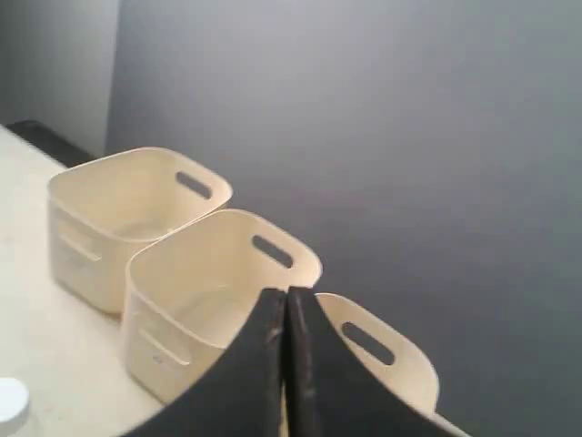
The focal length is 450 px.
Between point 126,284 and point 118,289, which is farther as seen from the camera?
point 118,289

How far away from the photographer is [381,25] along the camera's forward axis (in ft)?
2.569

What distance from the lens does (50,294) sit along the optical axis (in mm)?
608

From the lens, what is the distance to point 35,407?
480mm

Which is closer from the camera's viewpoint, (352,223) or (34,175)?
(34,175)

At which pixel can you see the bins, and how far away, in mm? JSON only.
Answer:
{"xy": [196, 300], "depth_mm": 678}

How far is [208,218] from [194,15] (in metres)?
0.533

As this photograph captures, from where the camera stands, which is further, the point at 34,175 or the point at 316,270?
the point at 34,175

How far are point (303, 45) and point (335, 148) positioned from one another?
8.21 inches

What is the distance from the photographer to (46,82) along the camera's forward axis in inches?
50.21

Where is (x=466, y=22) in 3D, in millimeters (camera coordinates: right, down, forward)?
(284, -281, 724)

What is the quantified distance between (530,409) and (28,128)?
143.9cm

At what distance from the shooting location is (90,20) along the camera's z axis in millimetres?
1108

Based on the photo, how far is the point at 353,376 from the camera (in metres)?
0.076

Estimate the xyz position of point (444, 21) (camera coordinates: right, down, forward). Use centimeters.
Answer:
(25.2, -28.8, 73.8)

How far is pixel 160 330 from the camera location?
47.1 centimetres

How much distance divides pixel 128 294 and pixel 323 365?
0.452 m

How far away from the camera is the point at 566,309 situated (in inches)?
31.67
